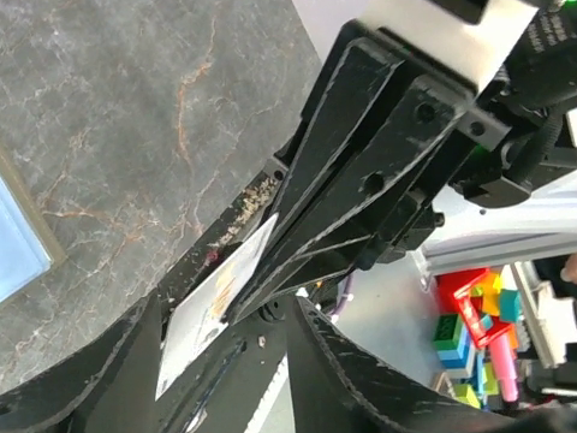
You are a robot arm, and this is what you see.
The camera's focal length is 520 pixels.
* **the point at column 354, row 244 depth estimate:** 25.4 cm
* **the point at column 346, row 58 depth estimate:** 21.2 cm
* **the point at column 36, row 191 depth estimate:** 32.4 cm
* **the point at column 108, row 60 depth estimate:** 40.2 cm
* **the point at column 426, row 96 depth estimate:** 20.3 cm
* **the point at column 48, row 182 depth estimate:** 33.2 cm
